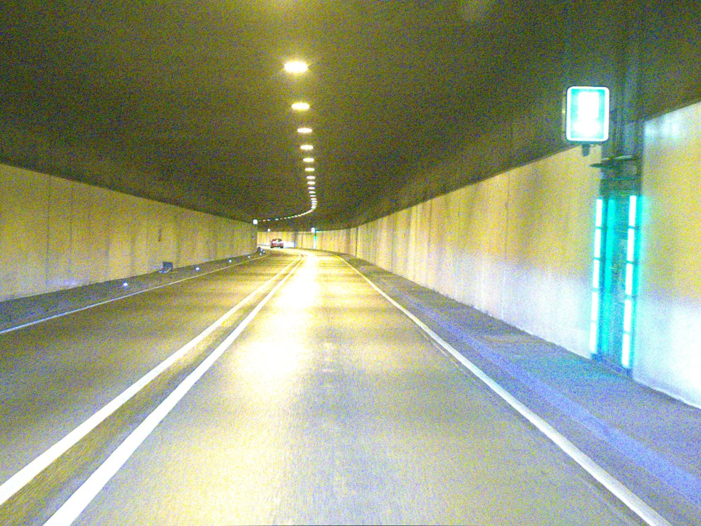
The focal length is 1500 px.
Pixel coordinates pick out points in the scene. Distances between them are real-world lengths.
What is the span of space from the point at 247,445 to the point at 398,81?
20.5m

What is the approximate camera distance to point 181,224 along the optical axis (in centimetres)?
6172

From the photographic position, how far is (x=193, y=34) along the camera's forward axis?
26024 mm

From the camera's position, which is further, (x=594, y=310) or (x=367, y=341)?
(x=367, y=341)

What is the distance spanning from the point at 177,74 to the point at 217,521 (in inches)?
918

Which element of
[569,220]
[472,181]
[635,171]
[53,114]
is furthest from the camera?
[472,181]

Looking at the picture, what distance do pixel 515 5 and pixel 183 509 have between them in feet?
46.9

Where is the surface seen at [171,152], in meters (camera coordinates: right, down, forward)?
(-6.81, -4.17, 57.22)

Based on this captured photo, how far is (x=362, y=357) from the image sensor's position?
2014 centimetres

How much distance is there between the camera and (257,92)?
3408 centimetres

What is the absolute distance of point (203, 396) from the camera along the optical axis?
14.6 m

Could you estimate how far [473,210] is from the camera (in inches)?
1378

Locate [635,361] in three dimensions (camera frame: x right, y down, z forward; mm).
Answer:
(2935, 1012, 15471)

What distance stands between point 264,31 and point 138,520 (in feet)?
59.5

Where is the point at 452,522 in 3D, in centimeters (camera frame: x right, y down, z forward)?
(58, 145, 845)

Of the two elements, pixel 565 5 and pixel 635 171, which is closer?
pixel 635 171

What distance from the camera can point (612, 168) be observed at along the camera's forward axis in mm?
17582

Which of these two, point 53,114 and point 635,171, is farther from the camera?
point 53,114

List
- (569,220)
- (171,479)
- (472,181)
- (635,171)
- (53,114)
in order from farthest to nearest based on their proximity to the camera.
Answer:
(472,181) → (53,114) → (569,220) → (635,171) → (171,479)

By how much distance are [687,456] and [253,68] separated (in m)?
20.1

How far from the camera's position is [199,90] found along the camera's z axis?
34.1m

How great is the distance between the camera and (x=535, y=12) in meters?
24.2

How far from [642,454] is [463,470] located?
4.07ft
